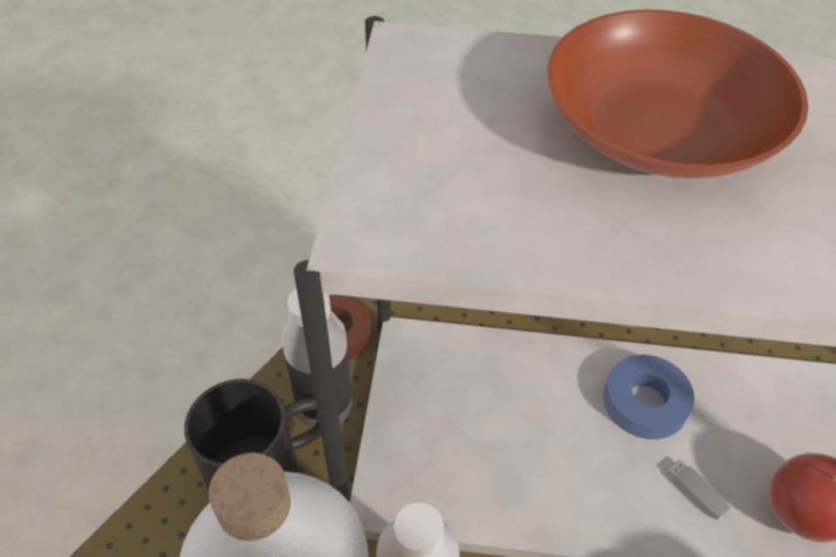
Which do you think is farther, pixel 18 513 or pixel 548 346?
pixel 18 513

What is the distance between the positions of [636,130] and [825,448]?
15.11 inches

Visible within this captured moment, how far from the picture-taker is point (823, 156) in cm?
41.7

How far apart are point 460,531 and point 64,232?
1346mm

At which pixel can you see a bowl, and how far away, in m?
(676, 93), 0.442 m

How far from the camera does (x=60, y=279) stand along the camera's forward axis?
158.5 centimetres

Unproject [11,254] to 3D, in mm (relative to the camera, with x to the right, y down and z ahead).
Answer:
(-833, -49, 1625)

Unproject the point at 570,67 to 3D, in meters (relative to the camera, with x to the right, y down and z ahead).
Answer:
(0.083, -0.115, 0.433)

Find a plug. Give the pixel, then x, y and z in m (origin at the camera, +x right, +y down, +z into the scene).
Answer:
(698,490), at (0.218, 0.164, 0.615)

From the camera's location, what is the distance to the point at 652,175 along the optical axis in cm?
40.6

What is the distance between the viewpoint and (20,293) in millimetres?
1562

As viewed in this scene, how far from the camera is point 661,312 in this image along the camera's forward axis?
0.356 meters

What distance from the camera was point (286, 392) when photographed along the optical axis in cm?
69.4

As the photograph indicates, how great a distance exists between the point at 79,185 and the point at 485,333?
1.339m

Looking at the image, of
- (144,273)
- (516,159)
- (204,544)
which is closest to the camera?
(204,544)

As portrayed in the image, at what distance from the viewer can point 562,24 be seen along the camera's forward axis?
7.122ft

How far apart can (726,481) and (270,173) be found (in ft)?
4.436

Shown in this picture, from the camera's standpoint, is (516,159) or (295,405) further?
(295,405)

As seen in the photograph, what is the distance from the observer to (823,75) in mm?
461
